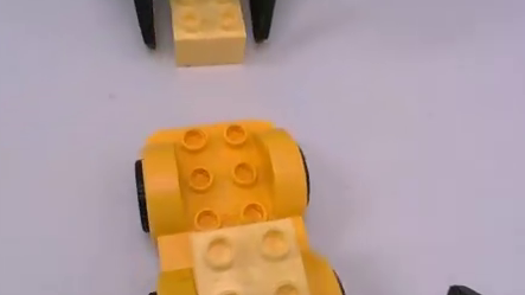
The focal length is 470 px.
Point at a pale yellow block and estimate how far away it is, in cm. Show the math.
Location: (205, 7)
Endpoints: (172, 24), (243, 20)
Size in pixels = √((243 - 172)² + (24 - 20)²) = 71 px
Physical size ≈ 3.2 cm
Depth = focal length × physical size / size in pixels = 470 × 3.2 / 71 = 21.2 cm
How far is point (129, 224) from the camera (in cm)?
18.0
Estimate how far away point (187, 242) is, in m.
0.155
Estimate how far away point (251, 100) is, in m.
0.211
